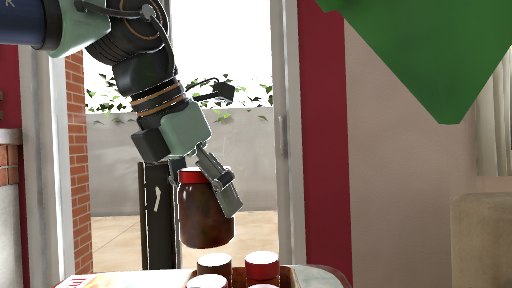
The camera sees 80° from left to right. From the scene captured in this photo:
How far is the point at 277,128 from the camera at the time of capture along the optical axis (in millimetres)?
1654

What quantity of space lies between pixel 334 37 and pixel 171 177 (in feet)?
4.587

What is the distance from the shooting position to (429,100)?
85mm

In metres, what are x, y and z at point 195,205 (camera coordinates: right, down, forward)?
(-0.072, 0.073, 0.363)

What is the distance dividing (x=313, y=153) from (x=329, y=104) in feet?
0.873

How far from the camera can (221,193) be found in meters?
0.356

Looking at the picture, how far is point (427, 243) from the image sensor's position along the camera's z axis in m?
1.582

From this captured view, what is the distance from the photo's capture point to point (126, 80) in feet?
1.037

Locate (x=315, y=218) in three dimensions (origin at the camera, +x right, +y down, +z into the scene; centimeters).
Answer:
(30.9, 38.7, 158.3)

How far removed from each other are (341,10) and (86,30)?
0.819ft

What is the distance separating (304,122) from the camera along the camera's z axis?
1.575m

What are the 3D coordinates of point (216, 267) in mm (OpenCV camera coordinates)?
(-53, 167, 412)

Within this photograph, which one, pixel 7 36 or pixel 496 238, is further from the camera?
pixel 496 238

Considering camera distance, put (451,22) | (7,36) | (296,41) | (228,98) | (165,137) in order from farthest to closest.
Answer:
(296,41), (228,98), (165,137), (7,36), (451,22)

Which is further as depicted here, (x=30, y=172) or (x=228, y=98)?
(x=30, y=172)

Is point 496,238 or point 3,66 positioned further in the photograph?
point 3,66

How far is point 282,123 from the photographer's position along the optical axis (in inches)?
63.38

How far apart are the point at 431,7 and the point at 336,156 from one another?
61.16 inches

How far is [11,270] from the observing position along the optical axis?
151.9 centimetres

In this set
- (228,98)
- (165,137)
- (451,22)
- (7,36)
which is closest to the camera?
(451,22)

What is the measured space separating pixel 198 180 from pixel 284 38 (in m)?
1.452

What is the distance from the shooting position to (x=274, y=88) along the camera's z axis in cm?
165.1

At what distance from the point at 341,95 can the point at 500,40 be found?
61.77 inches
